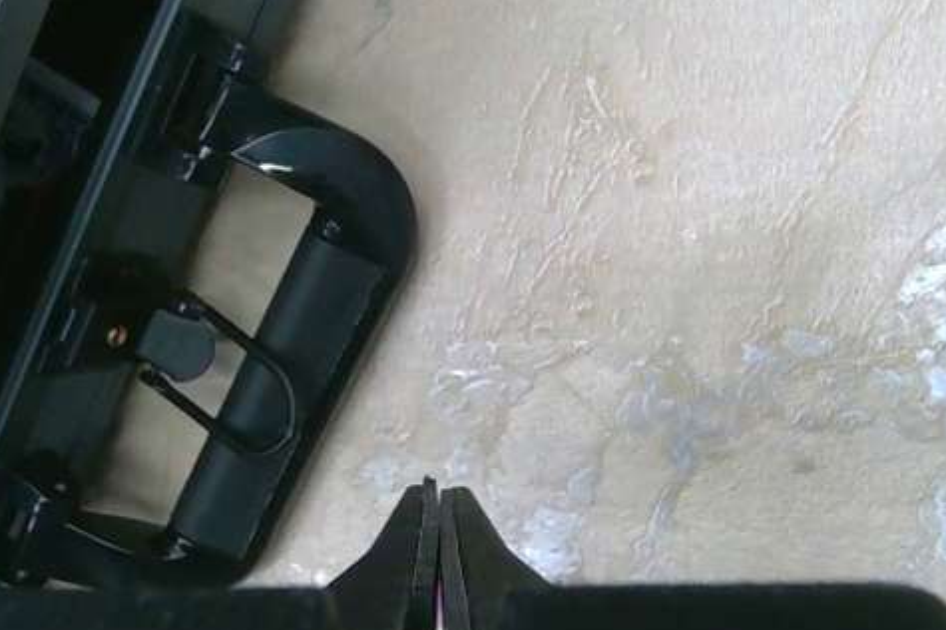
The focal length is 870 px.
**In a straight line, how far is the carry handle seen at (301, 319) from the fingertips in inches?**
roughly 3.2 inches

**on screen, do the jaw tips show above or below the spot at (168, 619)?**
above

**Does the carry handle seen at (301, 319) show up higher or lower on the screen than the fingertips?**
higher

